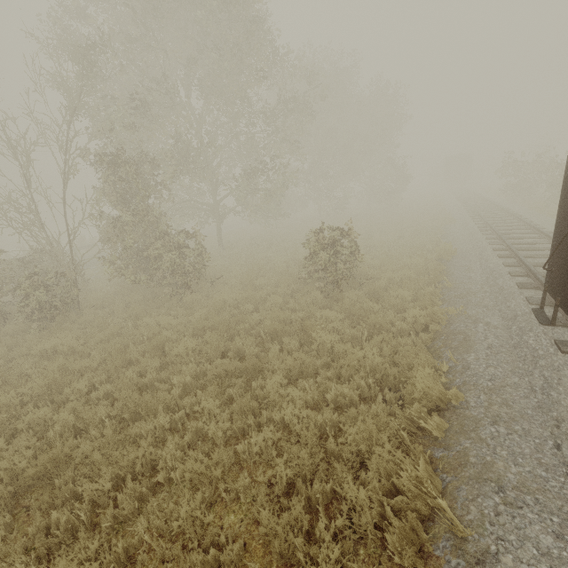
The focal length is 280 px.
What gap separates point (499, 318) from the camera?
641cm

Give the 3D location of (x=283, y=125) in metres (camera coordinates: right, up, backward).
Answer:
(-0.03, 9.20, -16.50)

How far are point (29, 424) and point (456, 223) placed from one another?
69.3ft

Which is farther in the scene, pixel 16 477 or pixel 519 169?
pixel 519 169

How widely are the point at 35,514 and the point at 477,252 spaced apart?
1401cm

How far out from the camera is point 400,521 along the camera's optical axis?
2.95m

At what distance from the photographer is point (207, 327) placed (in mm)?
8070

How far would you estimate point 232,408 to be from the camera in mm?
4883

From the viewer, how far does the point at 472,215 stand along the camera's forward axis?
19.2 m

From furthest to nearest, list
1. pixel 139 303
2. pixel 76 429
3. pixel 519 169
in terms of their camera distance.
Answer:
1. pixel 519 169
2. pixel 139 303
3. pixel 76 429

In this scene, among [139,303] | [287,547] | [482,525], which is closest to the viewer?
[482,525]

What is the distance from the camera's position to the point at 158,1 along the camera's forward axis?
11.6 meters

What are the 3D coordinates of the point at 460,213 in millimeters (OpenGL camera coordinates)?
(13036, 5221, -21016)

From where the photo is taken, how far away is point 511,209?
19375mm

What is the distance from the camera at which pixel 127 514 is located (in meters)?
3.72

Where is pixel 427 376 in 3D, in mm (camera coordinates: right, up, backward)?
(2328, -1507, -4613)

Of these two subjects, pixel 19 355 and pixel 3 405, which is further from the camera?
pixel 19 355

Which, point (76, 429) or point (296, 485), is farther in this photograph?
point (76, 429)

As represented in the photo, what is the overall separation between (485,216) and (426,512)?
19.3m

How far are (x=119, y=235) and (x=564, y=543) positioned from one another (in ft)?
41.2

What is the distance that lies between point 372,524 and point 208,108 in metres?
18.2

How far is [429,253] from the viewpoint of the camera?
1298 cm
